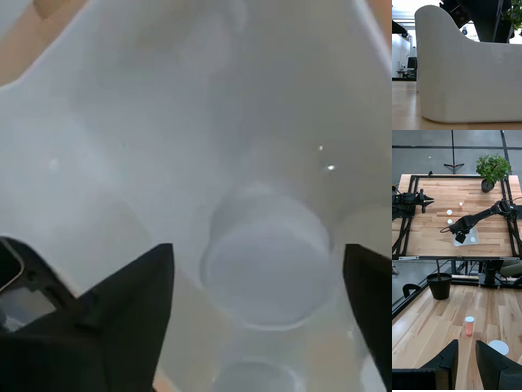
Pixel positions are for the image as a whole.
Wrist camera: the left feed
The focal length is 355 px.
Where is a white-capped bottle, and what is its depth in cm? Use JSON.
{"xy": [266, 255], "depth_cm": 9.4}
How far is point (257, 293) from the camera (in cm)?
9.8
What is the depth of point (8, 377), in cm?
3.8
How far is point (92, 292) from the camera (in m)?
0.074
